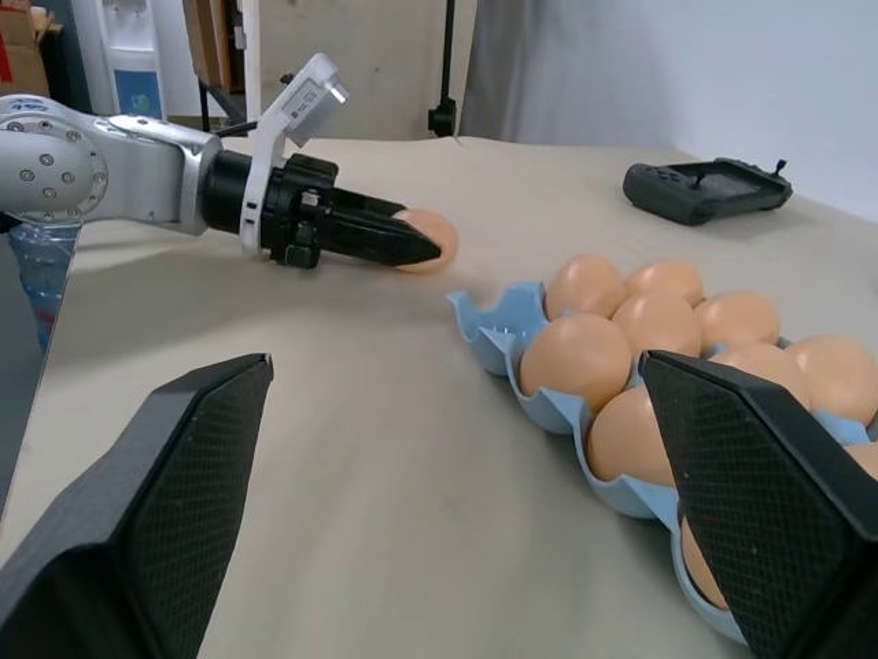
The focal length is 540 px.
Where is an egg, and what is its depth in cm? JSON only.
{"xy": [580, 353], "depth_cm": 21.8}
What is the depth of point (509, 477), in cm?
21.4
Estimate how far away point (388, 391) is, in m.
0.25
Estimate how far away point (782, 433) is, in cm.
6.7
